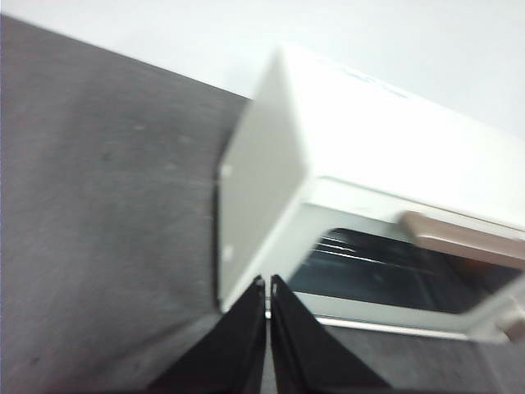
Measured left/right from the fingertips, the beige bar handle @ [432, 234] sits 4 inches right.
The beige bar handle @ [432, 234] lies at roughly 10 inches from the camera.
